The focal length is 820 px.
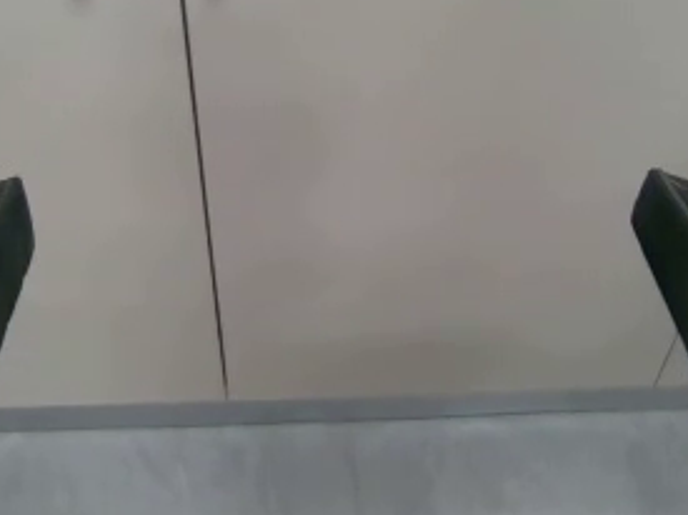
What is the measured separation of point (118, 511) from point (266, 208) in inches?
14.44

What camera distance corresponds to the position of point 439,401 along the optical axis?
822mm

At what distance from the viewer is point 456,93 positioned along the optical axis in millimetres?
519

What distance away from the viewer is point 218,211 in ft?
1.843

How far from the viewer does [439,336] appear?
678 millimetres

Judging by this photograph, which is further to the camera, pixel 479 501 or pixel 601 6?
pixel 479 501

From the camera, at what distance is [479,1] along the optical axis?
18.73 inches

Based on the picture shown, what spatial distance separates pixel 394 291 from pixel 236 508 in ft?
0.910

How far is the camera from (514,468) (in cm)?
80.0

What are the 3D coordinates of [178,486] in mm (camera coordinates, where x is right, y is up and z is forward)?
(-157, -217, 766)

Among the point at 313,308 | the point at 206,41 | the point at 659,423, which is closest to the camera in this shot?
the point at 206,41

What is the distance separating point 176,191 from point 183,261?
0.218 feet

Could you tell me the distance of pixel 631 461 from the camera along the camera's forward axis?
81.3cm

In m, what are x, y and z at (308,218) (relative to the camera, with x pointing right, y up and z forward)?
(-0.026, 0.027, 0.576)

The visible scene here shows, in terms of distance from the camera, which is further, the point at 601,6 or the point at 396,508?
the point at 396,508

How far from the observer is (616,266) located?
64.1 cm

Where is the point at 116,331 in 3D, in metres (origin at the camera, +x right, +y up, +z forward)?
(-0.182, -0.059, 0.639)

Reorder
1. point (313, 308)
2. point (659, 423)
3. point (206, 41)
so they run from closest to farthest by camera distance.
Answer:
point (206, 41), point (313, 308), point (659, 423)

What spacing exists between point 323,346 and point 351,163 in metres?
0.186

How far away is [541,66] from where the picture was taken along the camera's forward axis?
511mm

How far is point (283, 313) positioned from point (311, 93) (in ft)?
0.657

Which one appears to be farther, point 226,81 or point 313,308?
point 313,308

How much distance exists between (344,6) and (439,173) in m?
0.142
